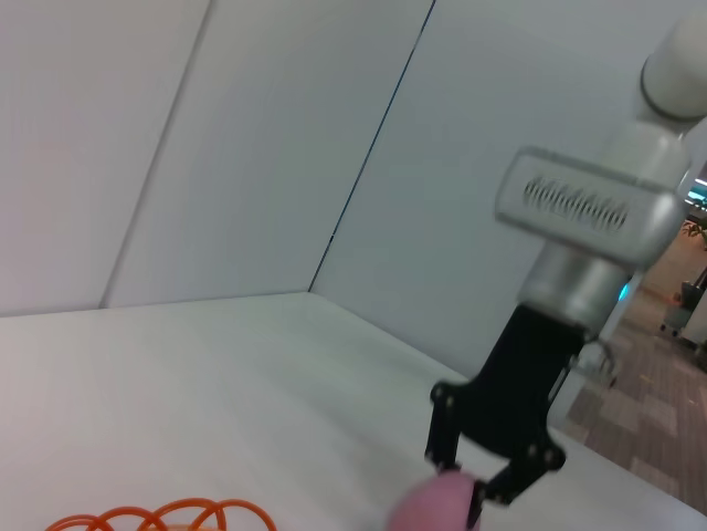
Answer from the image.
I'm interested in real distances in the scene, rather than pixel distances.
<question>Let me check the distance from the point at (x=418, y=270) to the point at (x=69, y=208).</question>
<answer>about 19.7 inches</answer>
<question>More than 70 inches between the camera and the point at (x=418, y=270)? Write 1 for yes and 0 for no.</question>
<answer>0</answer>
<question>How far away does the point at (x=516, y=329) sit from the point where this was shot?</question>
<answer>about 16.9 inches</answer>
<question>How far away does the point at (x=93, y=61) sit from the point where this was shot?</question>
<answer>about 19.8 inches</answer>
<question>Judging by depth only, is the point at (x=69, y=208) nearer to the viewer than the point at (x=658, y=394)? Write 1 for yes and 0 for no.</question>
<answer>1</answer>
